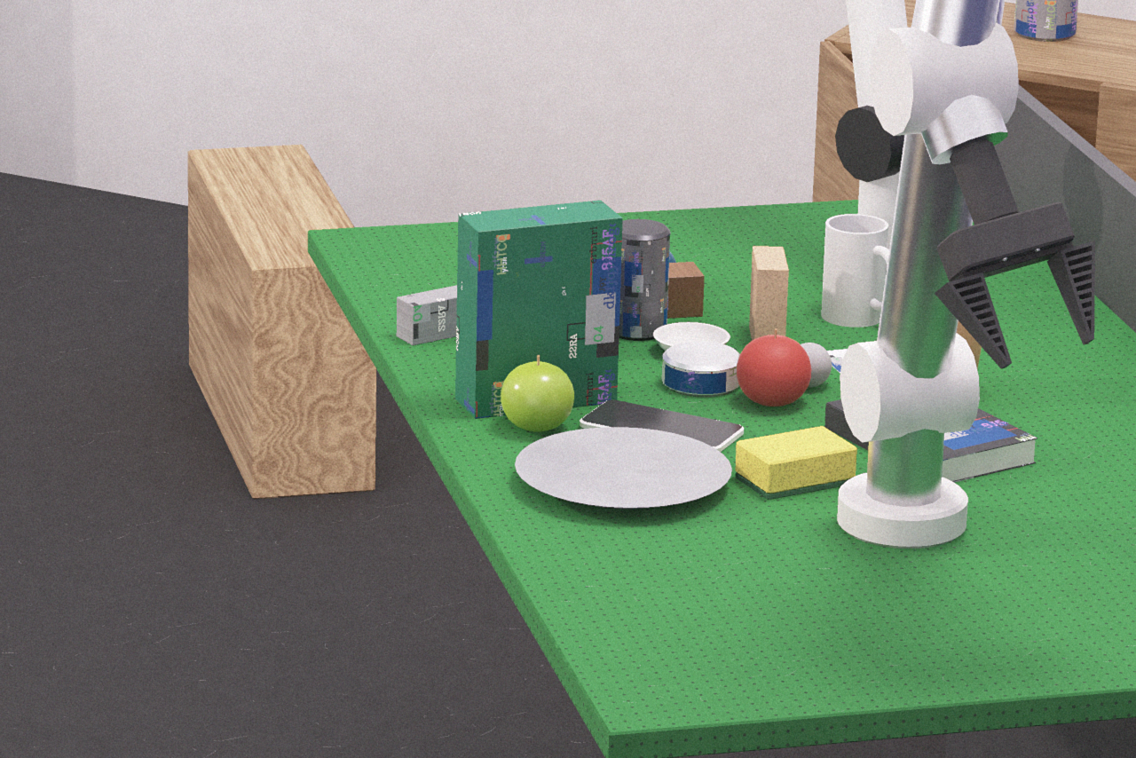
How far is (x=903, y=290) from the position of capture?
4.053 metres

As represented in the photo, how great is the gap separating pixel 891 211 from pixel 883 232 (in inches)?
3.27

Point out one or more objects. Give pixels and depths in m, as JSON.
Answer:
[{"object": "box", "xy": [538, 300], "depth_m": 4.412}, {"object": "bowl", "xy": [689, 334], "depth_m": 4.664}]

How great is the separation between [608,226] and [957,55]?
2.167 feet

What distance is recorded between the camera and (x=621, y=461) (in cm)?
432.1

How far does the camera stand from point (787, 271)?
181.63 inches

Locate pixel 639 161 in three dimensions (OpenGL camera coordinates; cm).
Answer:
(12.6, 38.5, -750.2)

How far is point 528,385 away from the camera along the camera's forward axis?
4.366 m

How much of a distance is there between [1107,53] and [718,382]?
159.5 centimetres

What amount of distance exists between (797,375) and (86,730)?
1.691m

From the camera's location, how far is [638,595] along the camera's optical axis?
401.1cm

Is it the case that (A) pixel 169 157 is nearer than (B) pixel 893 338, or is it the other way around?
(B) pixel 893 338

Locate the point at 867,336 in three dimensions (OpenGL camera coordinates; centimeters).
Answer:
(33.2, 4.7, -470.0)

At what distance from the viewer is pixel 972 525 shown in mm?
4195

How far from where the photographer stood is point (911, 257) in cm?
403.3

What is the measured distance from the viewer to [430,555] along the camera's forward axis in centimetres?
640.8

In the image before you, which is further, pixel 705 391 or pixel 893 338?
pixel 705 391

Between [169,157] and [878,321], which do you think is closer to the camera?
[878,321]
